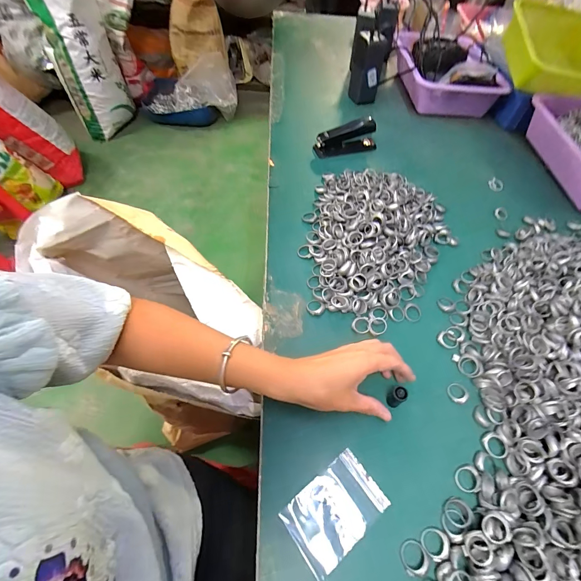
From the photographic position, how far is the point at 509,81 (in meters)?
0.654

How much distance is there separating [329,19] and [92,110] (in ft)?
4.806

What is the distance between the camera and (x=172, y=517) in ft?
1.226

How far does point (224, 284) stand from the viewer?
48.3 cm

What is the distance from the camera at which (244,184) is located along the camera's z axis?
5.576ft

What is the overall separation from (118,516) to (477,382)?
1.192 ft

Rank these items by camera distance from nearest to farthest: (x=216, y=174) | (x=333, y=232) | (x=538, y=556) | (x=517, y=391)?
(x=538, y=556) < (x=517, y=391) < (x=333, y=232) < (x=216, y=174)

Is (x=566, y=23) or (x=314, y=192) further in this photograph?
(x=566, y=23)

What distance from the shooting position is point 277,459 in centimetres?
32.2

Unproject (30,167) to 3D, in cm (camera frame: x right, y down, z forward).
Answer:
(-110.5, -53.3, 143.9)

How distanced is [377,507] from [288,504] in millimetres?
82

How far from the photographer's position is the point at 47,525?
0.650 feet

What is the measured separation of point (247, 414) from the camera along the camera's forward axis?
1.400 feet

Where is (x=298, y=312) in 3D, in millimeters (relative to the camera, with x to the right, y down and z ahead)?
(12, 27, 413)

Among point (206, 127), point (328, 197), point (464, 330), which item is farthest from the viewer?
point (206, 127)

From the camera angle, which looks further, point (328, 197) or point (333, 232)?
point (328, 197)

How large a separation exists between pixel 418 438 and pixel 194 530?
0.886 ft

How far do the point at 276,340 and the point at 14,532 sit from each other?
0.249 metres

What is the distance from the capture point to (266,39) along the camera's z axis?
79.07 inches

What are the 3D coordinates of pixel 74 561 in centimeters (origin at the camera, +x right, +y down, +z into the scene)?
(-12.3, 15.6, 20.8)

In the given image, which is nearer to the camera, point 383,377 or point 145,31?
point 383,377

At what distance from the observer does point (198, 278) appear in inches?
19.85

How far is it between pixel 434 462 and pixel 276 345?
20.5cm
